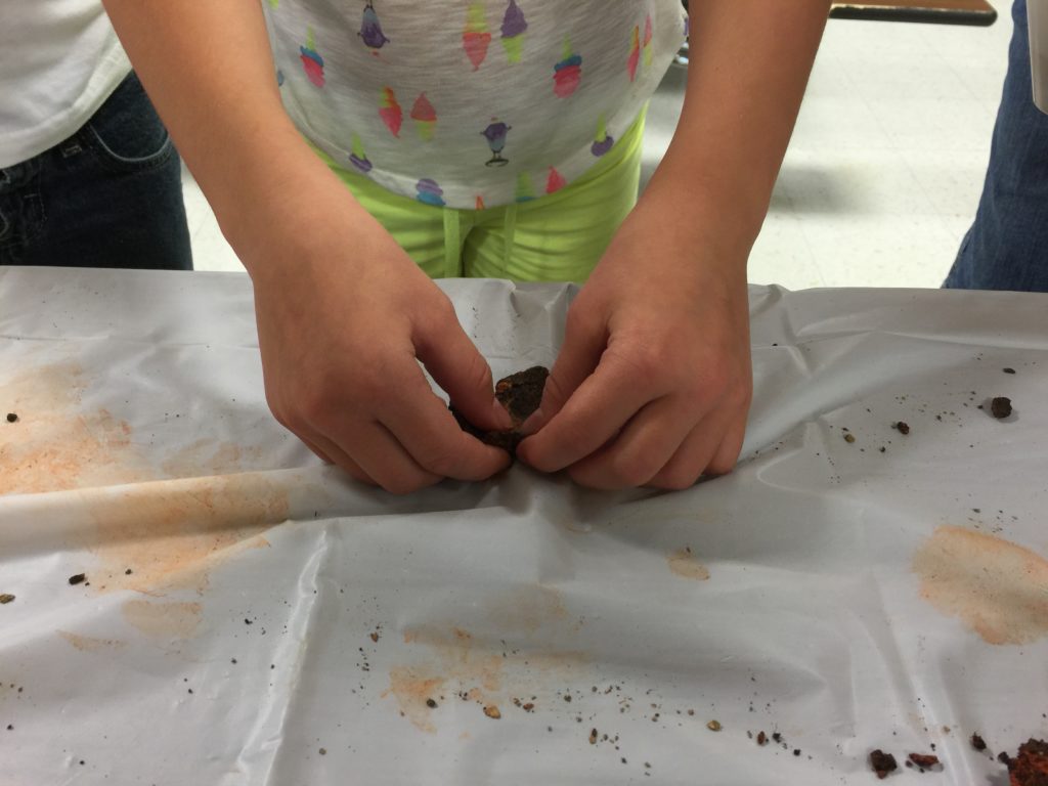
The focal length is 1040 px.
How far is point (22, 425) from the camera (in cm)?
46.4
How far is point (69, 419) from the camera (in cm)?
46.9
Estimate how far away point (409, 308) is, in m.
0.395
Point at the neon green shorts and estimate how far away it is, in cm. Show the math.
Pixel: (516, 225)
Edge pixels: (393, 234), (631, 207)
Apparent size = √((631 − 393)² + (234 − 207)²) = 240 px
Actual size ≈ 13.0 cm
Distance = focal length × actual size ÷ apparent size = 1040 × 13.0 ÷ 240 = 56.3 cm
